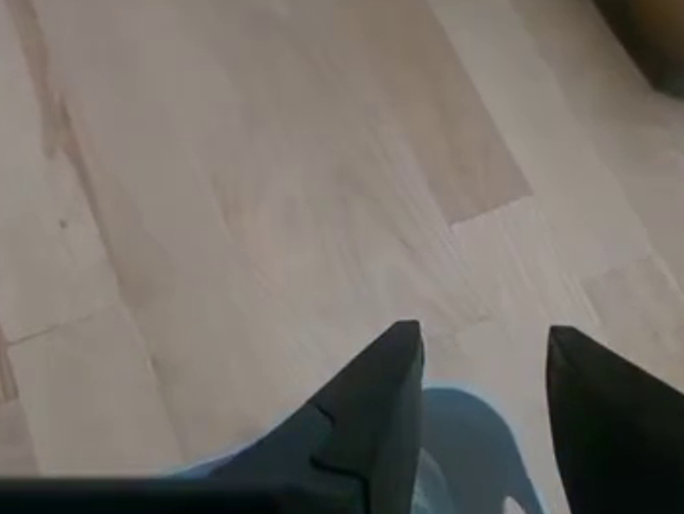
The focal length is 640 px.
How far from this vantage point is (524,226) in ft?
0.986

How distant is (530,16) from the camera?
1.130ft

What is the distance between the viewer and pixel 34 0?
0.323 metres

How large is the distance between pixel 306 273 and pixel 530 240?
0.108 m

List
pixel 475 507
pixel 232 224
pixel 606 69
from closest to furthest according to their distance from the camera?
pixel 475 507
pixel 232 224
pixel 606 69

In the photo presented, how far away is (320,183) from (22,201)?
0.413 ft

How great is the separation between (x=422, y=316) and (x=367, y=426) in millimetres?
216

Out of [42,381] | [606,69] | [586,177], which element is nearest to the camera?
[42,381]

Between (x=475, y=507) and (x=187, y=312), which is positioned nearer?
(x=475, y=507)

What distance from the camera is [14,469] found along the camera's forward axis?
25.3cm

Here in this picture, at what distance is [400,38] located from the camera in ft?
1.088

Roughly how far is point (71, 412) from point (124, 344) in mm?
31

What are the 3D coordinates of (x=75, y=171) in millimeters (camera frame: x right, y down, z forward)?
(-115, -38, 294)

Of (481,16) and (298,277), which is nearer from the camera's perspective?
(298,277)

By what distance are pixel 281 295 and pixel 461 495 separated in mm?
111

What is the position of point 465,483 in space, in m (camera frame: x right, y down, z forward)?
(0.046, 0.084, 0.232)

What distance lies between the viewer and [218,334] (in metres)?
0.274

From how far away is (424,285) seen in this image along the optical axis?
0.287 meters

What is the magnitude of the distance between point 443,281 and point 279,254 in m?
0.075

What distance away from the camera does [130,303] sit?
0.276 meters

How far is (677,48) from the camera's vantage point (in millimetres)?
307

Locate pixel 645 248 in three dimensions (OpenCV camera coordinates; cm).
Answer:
(15.3, -0.4, 30.1)

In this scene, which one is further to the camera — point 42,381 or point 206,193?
point 206,193
